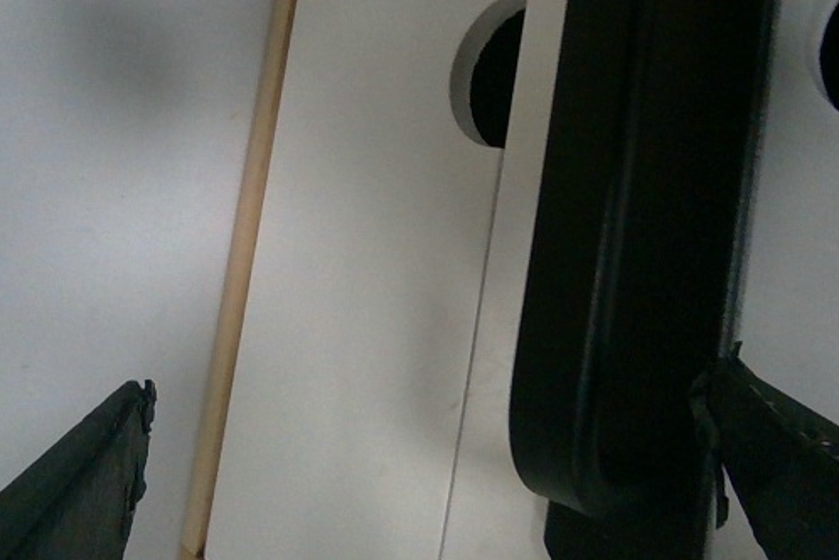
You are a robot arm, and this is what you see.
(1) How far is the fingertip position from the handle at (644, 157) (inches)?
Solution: 2.0 inches away.
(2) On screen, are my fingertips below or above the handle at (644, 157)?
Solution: In the photo, the fingertips are below the handle at (644, 157).
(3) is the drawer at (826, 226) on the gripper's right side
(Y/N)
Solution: Y
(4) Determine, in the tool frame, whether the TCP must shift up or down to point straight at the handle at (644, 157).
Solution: It's up in the gripper's frame.
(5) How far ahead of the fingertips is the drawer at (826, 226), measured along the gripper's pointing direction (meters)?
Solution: Around 0.018 meters forward.
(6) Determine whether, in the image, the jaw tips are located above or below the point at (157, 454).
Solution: In the image, the jaw tips are above the point at (157, 454).
